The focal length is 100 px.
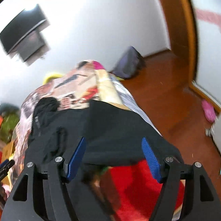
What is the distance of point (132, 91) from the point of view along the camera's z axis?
119.5cm

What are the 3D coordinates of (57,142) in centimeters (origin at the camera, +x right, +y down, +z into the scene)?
(-15.9, 9.7, 27.8)

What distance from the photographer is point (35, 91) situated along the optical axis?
29.15 inches

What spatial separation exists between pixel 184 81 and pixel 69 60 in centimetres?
155.6

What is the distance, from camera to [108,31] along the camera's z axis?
117.9 cm

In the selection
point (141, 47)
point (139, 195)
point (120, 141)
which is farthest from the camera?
point (141, 47)

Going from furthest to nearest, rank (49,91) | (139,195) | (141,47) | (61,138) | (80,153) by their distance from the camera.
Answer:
1. (141,47)
2. (49,91)
3. (61,138)
4. (139,195)
5. (80,153)

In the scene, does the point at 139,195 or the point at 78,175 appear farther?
the point at 78,175

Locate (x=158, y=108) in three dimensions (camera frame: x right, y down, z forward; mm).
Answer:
(453, -22, 920)

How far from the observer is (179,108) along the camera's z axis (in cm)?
82.1

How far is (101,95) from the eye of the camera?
1.776 ft

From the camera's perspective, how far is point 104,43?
4.225 ft

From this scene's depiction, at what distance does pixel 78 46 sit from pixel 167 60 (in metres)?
1.409

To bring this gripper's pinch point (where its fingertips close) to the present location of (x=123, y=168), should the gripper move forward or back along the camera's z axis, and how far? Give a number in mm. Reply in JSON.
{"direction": "forward", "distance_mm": 63}

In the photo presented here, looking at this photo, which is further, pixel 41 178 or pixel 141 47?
pixel 141 47

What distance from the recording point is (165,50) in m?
1.613

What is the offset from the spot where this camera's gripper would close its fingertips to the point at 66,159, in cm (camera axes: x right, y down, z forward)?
(-4.0, 0.0, -5.5)

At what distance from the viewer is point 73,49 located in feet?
3.953

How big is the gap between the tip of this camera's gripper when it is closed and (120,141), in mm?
124

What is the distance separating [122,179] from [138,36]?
1.808m

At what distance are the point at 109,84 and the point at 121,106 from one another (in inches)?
11.14

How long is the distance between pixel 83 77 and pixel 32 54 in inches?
43.03

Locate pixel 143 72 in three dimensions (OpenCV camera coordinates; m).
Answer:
(0.471, -0.537, 1.378)

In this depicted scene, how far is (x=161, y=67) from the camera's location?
133.6 centimetres

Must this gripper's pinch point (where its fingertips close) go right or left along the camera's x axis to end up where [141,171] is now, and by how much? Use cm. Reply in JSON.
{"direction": "right", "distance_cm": 5.8}

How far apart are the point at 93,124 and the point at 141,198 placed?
0.218 metres

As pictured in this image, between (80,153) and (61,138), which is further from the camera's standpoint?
(61,138)
